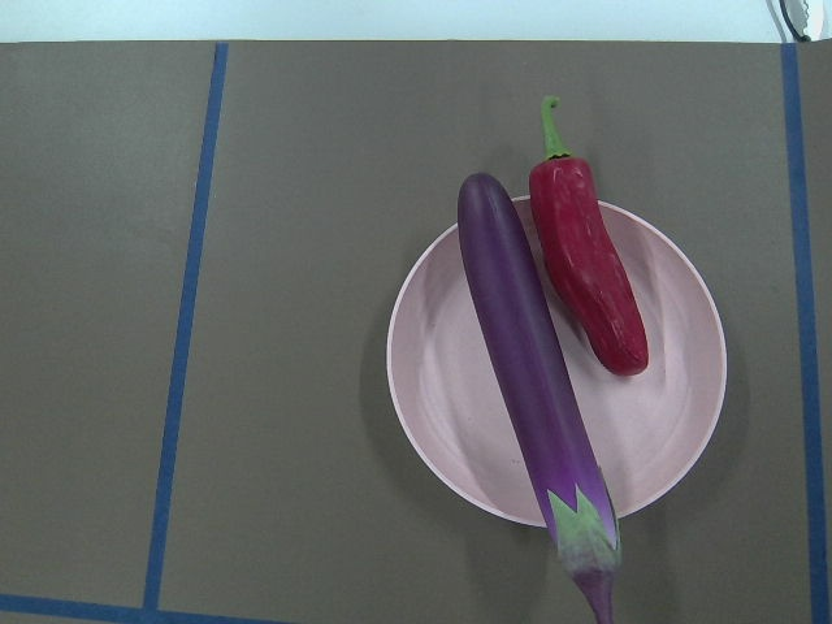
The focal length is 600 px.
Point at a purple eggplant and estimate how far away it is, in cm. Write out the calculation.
Location: (501, 272)
Edges: (507, 410), (572, 389)
Apparent span = √((572 - 507)² + (410 - 389)²) = 68 px
Physical span ≈ 3.8 cm
Depth = focal length × physical span / apparent span = 600 × 3.8 / 68 = 33.5 cm
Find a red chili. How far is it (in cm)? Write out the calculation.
Location: (585, 267)
Edges: (546, 153), (622, 375)
Apparent span = √((622 - 546)² + (375 - 153)²) = 235 px
Physical span ≈ 14.1 cm
Depth = focal length × physical span / apparent span = 600 × 14.1 / 235 = 36.0 cm
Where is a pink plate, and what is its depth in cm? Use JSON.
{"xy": [651, 421], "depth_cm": 37.4}
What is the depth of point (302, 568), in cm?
38.0
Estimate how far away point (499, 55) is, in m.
0.43
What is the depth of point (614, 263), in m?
0.35
